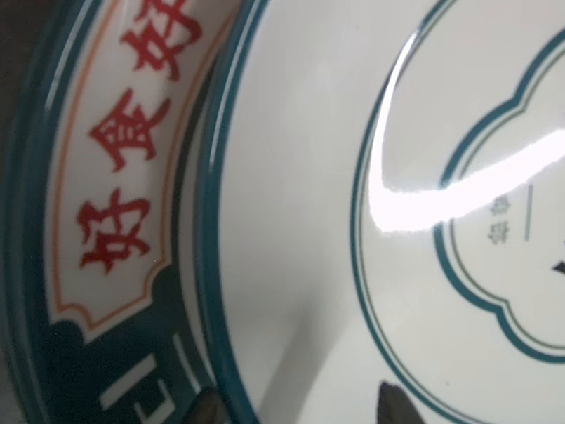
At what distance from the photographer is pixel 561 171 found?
113 millimetres

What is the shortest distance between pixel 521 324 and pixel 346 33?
0.086 meters

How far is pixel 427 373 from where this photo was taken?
123 mm

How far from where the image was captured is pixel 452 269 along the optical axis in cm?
11.6

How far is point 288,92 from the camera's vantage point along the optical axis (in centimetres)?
8.8

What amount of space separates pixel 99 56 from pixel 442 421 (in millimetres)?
116

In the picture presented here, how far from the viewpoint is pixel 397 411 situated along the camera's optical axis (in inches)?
3.50

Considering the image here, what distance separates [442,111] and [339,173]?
0.027 metres

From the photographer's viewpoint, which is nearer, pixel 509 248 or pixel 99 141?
pixel 99 141

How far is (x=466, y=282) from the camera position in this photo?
0.387 feet

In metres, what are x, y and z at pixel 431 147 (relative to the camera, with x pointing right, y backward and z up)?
(0.034, -0.104, 0.014)

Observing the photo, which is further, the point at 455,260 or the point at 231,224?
the point at 455,260

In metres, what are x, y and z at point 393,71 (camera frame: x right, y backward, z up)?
(0.023, -0.095, 0.028)

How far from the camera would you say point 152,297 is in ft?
0.333

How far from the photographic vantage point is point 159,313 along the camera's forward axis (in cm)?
10.3

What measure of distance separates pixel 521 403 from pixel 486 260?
42 mm

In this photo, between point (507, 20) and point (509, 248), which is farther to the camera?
point (509, 248)

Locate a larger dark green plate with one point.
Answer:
[72,366]
